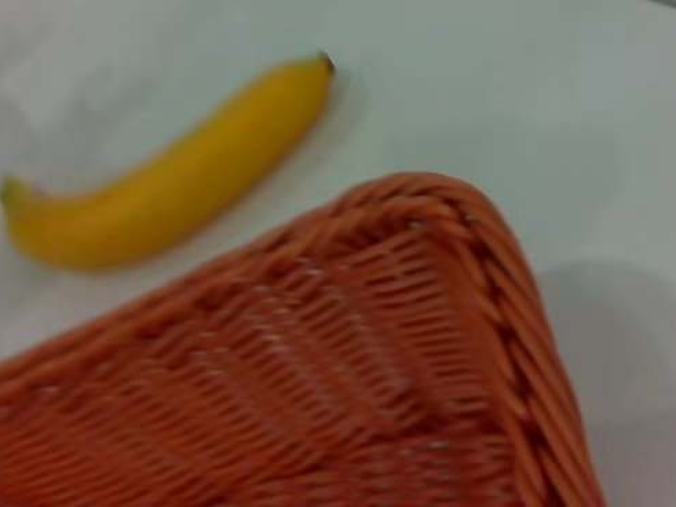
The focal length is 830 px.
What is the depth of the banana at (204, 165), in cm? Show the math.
Real size ≈ 16.1 cm
Opposite edges: (12, 242), (320, 119)
Apparent size = √((320 - 12)² + (242 - 119)²) = 332 px
Depth = focal length · real size / apparent size = 830 · 16.1 / 332 = 40.3 cm
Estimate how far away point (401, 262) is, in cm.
26.5
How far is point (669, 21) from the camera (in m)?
0.391
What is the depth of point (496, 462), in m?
0.298
